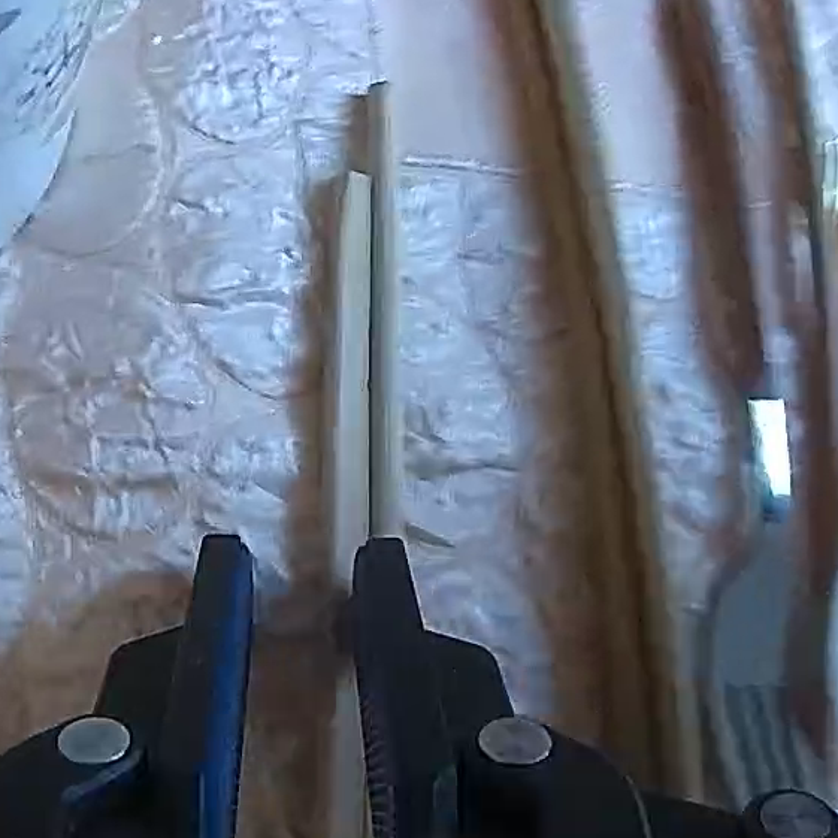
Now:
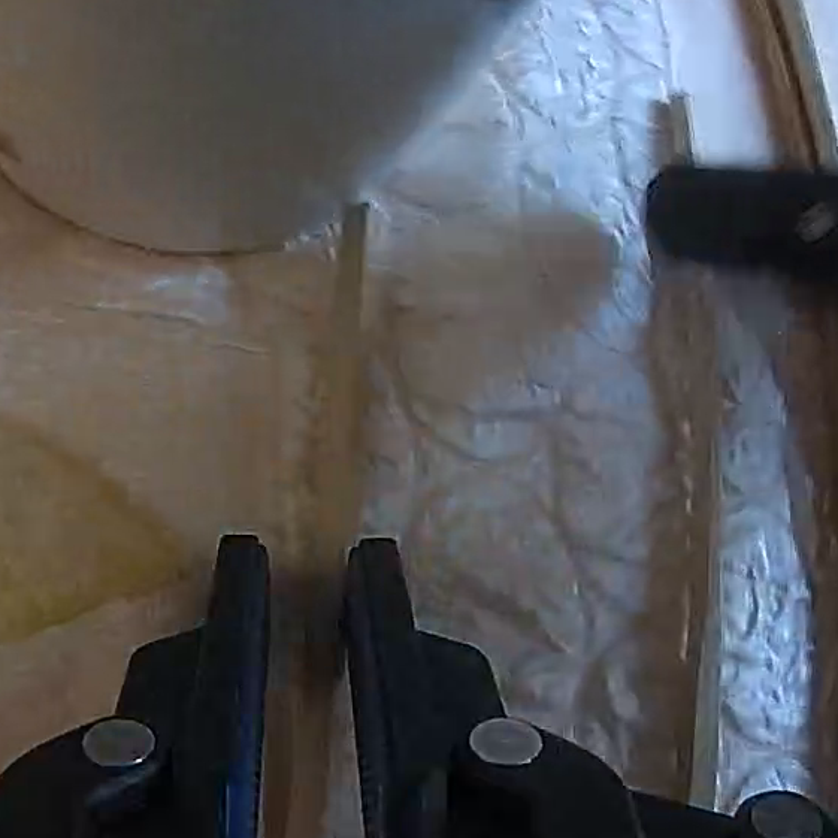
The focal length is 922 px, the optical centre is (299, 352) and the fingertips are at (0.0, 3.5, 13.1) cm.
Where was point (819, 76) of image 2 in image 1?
[579, 38]
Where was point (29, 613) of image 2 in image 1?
out of view
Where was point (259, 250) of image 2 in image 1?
out of view
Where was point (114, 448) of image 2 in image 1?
out of view
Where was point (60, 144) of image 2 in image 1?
out of view
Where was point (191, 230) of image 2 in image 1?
out of view
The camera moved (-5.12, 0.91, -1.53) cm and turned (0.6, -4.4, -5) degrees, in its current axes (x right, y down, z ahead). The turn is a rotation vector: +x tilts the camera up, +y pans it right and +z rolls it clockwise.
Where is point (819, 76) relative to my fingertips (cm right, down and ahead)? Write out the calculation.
In image 1: (579, 38)
Lens distortion: too large to triangulate
Estimated depth ~ 20.3 cm
Right of the camera ~ 13.4 cm
Down from the camera ~ -7.1 cm
Offset = (right, down, depth) - fingertips = (13.4, -7.1, 20.3) - (0.0, 3.5, 13.1) = (13.4, -10.6, 7.2) cm
Is that point where the fingertips would close? no
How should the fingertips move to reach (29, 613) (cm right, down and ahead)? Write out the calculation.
In image 1: out of view, so can't triangulate
Estimated depth ~ 12.6 cm
Right of the camera ~ -3.9 cm
Down from the camera ~ 3.8 cm
Offset = (right, down, depth) - fingertips = (-3.9, 3.8, 12.6) - (0.0, 3.5, 13.1) = (-3.9, 0.3, -0.5) cm
Is that point where the fingertips would close? maybe
